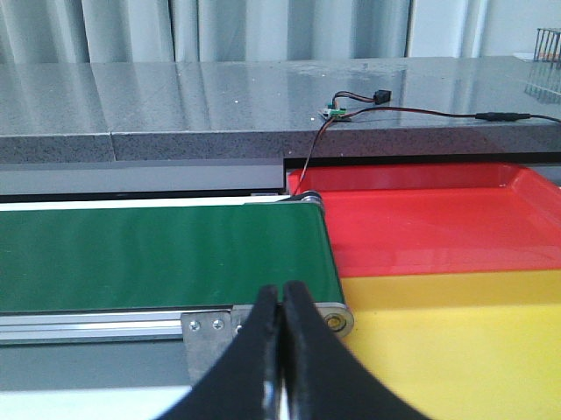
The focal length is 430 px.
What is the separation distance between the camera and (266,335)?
8.5 centimetres

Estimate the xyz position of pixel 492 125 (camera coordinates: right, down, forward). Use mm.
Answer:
(272, -95, 553)

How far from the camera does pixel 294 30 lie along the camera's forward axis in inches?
40.61

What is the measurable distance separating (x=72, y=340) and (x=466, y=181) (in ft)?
1.68

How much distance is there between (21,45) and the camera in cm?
104.1

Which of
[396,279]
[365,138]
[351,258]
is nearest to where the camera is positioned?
[396,279]

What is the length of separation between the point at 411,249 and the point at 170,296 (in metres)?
0.28

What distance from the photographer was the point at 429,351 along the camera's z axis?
33.5 centimetres

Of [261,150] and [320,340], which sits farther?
[261,150]

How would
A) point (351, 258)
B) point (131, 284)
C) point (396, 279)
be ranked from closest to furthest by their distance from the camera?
point (131, 284), point (396, 279), point (351, 258)

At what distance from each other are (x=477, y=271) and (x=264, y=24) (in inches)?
33.21

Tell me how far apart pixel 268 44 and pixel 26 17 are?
57.3cm

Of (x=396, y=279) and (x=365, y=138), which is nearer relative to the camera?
(x=396, y=279)

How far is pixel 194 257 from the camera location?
1.124 ft

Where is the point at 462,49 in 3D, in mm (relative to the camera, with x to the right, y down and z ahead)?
(452, -369, 1067)

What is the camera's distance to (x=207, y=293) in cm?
30.2

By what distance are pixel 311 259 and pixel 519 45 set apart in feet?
3.34

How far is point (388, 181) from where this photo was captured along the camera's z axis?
0.59 meters

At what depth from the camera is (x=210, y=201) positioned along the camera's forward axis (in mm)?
592

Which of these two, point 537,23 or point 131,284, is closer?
point 131,284

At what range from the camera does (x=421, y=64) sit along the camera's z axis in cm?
97.4

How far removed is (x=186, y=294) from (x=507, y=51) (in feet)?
3.56

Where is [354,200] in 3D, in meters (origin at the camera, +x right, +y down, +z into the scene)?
(0.102, 0.001, 0.574)
